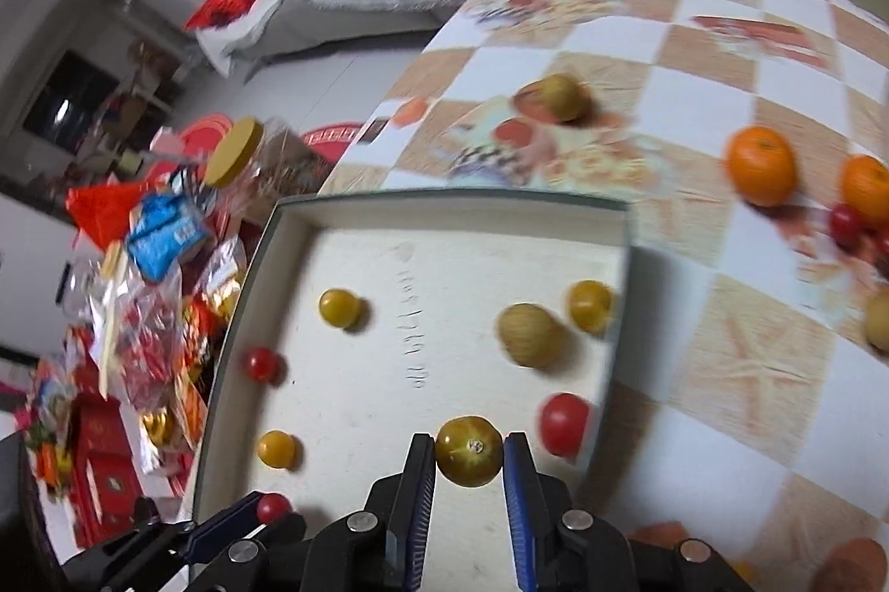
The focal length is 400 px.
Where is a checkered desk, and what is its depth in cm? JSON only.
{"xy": [721, 327], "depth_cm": 14.2}
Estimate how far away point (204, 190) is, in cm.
60.2
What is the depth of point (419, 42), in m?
1.154
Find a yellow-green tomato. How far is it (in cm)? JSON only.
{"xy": [470, 451], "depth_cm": 11.4}
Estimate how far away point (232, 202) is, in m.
0.431
